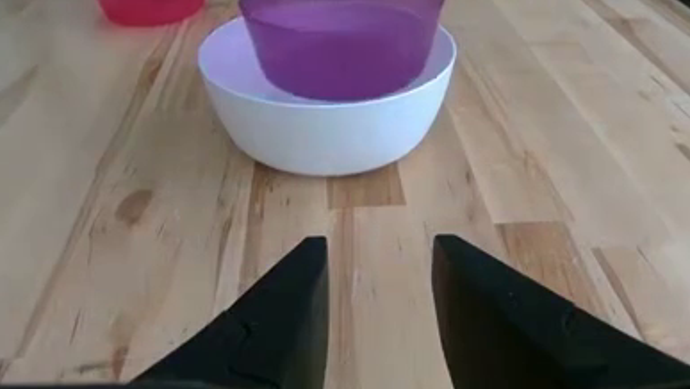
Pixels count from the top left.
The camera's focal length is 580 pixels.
Say whether the spot at pixel <138, 363> is located less than 0.13m from the camera that shot this.
no
Which is the more distant of the spot at pixel <246, 306> and the spot at pixel <81, 225>?
spot at pixel <81, 225>
Which is farther away in this picture, the spot at pixel <480, 213> or the spot at pixel <16, 364>?
spot at pixel <480, 213>
is the spot at pixel <409, 75> further away than 0.2m from cam
yes
How far apart, point to point, are the spot at pixel <16, 364> and the spot at pixel <674, 186> (meters)? Digits only.
0.356
how far is the spot at pixel <138, 363> from the spot at pixel <246, 306> in real life
Use meters. Digits only.
0.199
What distance is the spot at pixel <674, 186> from the camera at (meters)? Digits only.
0.341
